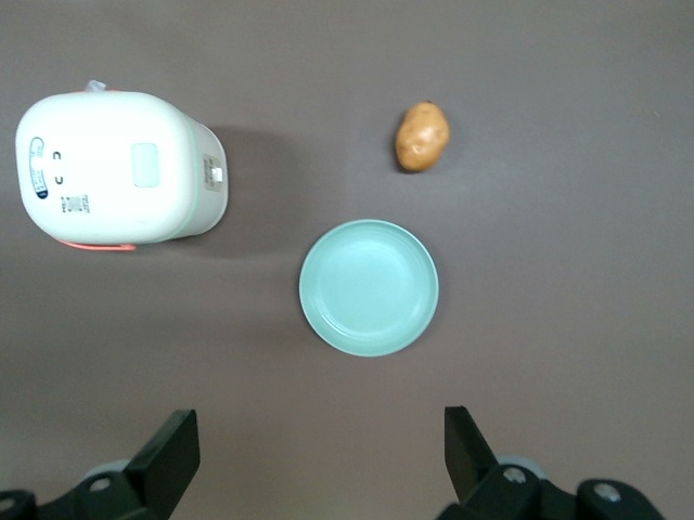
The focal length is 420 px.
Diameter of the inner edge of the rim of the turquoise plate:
18 centimetres
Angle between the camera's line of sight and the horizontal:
84 degrees
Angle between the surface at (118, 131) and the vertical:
86 degrees
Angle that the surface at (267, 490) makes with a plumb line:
90 degrees
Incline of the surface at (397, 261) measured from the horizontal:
6 degrees
